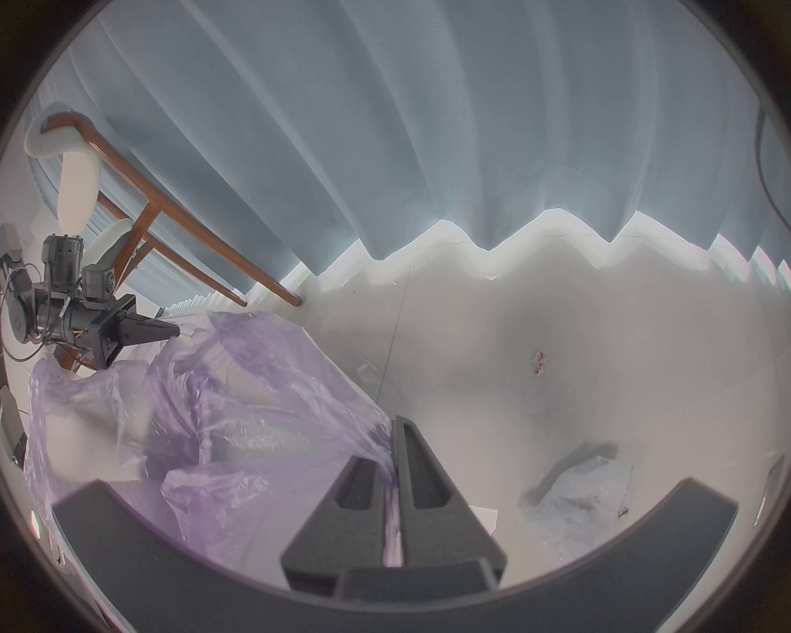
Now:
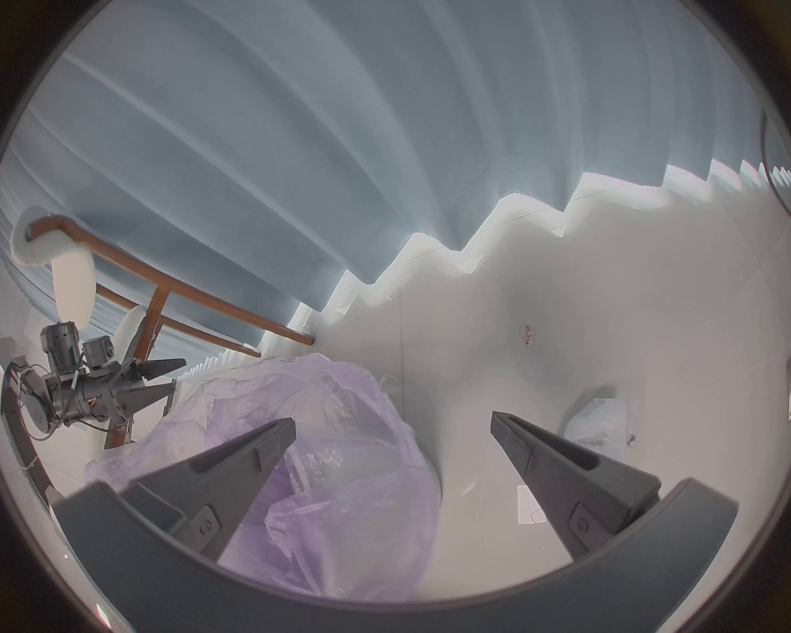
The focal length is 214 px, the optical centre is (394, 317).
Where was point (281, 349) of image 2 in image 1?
[267, 304]
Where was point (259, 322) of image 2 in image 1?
[251, 271]
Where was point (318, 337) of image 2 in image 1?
[307, 302]
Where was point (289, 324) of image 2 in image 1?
[282, 281]
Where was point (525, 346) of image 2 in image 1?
[532, 375]
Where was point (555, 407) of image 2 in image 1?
[548, 452]
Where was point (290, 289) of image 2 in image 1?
[292, 244]
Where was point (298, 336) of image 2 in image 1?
[288, 295]
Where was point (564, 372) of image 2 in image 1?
[565, 416]
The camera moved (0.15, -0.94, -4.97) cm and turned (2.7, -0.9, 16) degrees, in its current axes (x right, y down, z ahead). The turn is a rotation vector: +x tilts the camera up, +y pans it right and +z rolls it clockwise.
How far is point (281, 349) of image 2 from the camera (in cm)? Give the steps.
In image 1: (267, 304)
Lens distortion: too large to triangulate
Depth ≈ 66.7 cm
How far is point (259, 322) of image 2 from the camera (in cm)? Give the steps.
In image 1: (251, 271)
Lens distortion: too large to triangulate
Depth ≈ 46.0 cm
